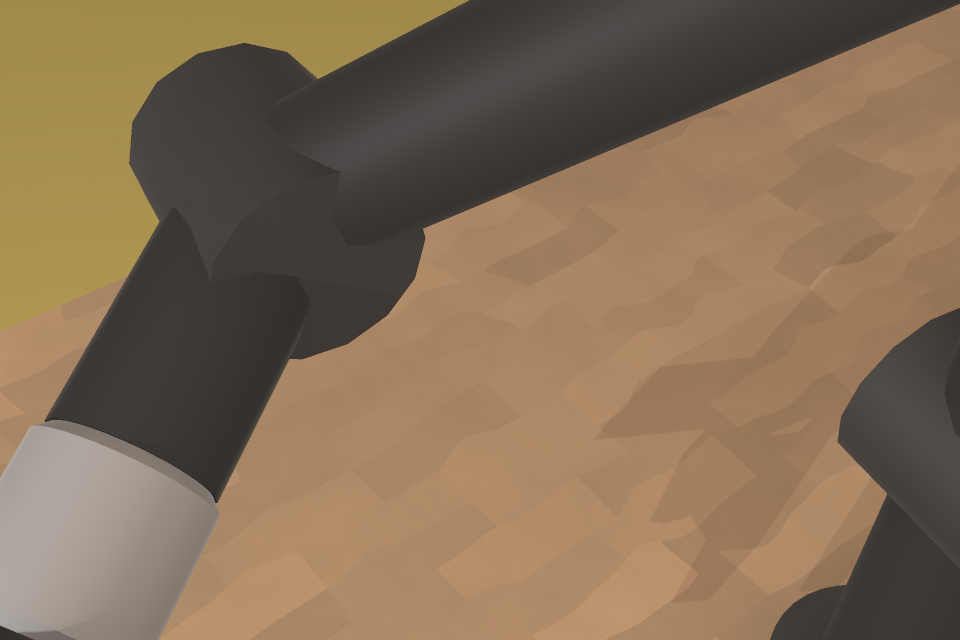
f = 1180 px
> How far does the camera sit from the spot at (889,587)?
About 31.6 centimetres.
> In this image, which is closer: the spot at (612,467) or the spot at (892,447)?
The spot at (892,447).
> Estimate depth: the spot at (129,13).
About 214.9 centimetres.
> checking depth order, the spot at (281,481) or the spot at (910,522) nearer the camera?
The spot at (910,522).
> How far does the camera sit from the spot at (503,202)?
About 58.4 centimetres.
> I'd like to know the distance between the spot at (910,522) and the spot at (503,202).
About 31.9 centimetres.
